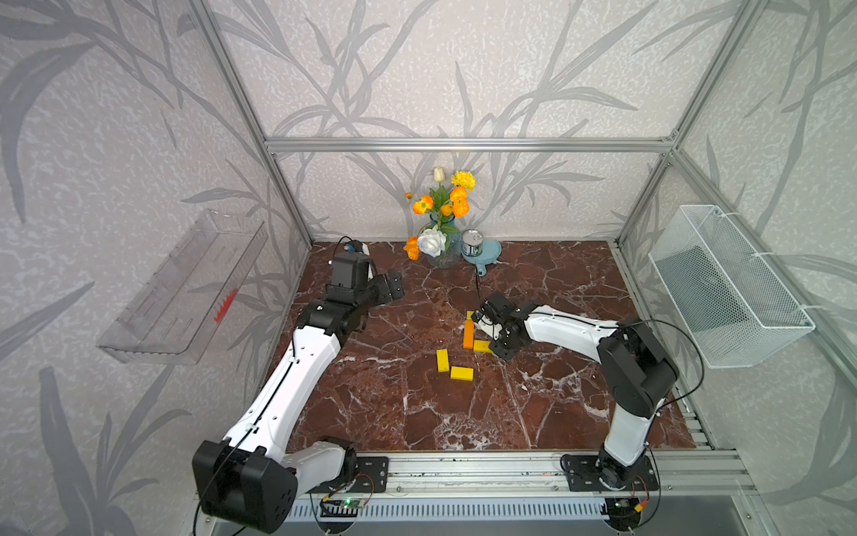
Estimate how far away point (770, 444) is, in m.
0.701
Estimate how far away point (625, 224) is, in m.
1.205
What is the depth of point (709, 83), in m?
0.823
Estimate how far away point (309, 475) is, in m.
0.534
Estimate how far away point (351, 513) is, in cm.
73.3
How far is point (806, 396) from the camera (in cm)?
63.3
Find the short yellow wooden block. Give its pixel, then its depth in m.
(457, 372), 0.903 m
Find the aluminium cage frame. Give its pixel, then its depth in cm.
(277, 145), 95.1 cm
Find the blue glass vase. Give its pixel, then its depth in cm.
(441, 224), 101.6 cm
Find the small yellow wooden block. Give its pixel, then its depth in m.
(442, 354), 0.931 m
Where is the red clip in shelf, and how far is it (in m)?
(226, 303), 0.669 m
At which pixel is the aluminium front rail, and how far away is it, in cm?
(715, 474), 76.4 cm
